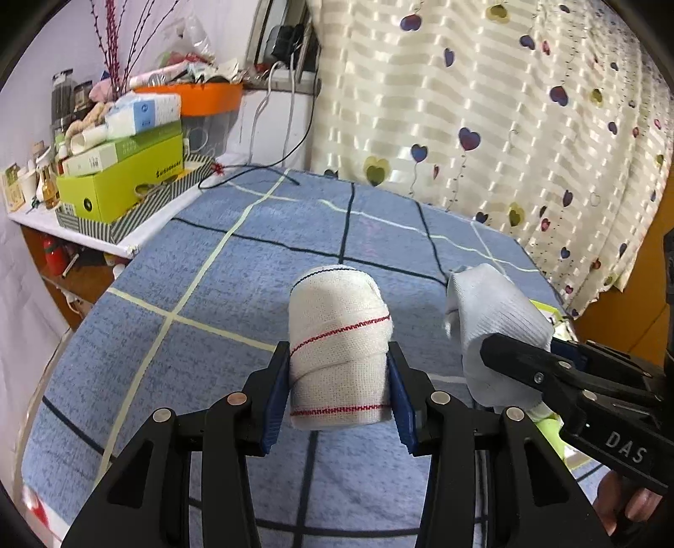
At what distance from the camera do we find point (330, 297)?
0.362 feet

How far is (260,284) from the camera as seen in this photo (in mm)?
290

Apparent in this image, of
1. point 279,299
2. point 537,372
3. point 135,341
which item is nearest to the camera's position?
point 537,372

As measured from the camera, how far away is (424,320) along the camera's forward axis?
30.4cm

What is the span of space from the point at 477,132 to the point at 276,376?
74.0 cm

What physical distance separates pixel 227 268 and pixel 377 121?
48.5 centimetres

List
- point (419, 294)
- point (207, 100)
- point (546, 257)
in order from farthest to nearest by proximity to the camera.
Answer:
1. point (546, 257)
2. point (207, 100)
3. point (419, 294)

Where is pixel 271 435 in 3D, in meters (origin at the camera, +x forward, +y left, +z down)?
(0.072, 0.020, 0.049)

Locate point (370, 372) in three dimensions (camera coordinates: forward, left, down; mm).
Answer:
(94, -14, 34)

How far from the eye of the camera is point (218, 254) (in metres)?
0.310

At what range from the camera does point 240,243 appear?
13.24 inches

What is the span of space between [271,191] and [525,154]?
0.696 meters

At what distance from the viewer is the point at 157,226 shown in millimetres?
337

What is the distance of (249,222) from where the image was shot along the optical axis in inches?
14.81

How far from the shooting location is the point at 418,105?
0.475m

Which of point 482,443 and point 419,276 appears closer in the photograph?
point 482,443

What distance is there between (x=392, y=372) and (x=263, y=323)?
0.603 feet

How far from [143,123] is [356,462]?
0.548 metres

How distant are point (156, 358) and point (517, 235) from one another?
3.029 ft

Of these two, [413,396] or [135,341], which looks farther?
[135,341]

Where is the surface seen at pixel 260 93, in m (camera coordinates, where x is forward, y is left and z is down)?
(0.544, 0.204, -0.512)

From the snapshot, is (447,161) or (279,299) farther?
(447,161)

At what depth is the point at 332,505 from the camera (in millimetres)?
140
